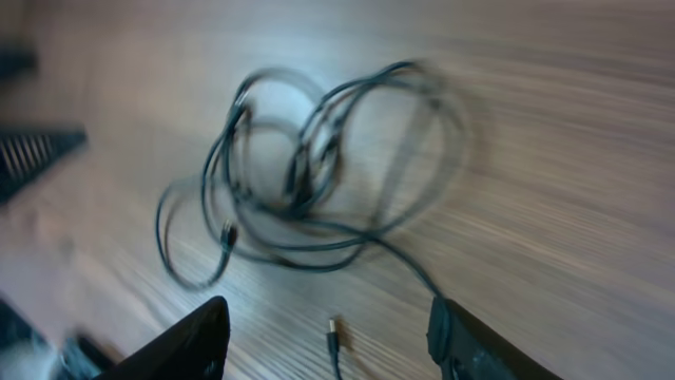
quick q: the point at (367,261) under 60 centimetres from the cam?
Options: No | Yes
Yes
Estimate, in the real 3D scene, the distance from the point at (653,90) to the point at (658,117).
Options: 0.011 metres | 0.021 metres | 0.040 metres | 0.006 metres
0.021 metres
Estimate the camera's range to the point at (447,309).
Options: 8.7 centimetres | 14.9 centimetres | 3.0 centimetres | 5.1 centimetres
8.7 centimetres
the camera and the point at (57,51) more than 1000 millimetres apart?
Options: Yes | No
No
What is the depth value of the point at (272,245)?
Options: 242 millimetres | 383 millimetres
383 millimetres
